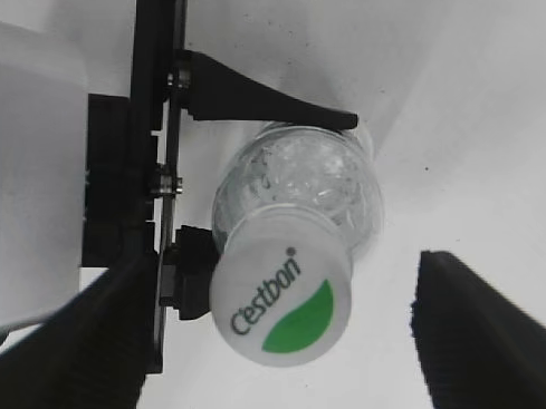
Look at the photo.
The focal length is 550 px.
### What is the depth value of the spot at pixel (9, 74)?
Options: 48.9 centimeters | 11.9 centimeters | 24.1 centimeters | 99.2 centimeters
11.9 centimeters

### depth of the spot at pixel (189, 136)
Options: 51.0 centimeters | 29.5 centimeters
29.5 centimeters

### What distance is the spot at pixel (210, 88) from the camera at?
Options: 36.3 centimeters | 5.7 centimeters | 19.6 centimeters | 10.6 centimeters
19.6 centimeters

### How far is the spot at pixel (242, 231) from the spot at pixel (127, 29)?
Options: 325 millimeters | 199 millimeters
199 millimeters

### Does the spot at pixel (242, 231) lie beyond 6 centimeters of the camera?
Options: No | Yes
Yes

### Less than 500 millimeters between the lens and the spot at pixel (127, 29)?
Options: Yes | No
Yes

